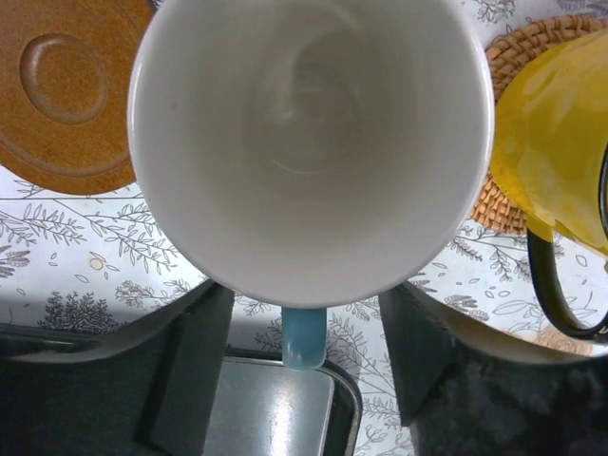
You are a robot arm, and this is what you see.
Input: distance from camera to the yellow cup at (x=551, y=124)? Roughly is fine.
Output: The distance from the camera to the yellow cup at (x=551, y=124) is 5in.
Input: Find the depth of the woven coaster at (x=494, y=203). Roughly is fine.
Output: The depth of the woven coaster at (x=494, y=203) is 8in.
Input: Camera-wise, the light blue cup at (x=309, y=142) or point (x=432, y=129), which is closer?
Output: Of the two, the light blue cup at (x=309, y=142) and point (x=432, y=129), the one nearest the camera is point (x=432, y=129).
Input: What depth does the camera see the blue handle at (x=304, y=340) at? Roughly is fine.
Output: Looking through the camera, the blue handle at (x=304, y=340) is about 4in away.
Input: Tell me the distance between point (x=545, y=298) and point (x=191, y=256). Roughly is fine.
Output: A straight line from point (x=545, y=298) to point (x=191, y=256) would be 6in long.
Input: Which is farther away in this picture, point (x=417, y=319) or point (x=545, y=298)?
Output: Of point (x=417, y=319) and point (x=545, y=298), the more distant from the viewpoint is point (x=545, y=298).
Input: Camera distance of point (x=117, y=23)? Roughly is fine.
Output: Measured from the camera, point (x=117, y=23) is 6in away.
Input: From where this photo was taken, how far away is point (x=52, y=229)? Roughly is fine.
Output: Measured from the camera, point (x=52, y=229) is 8in away.
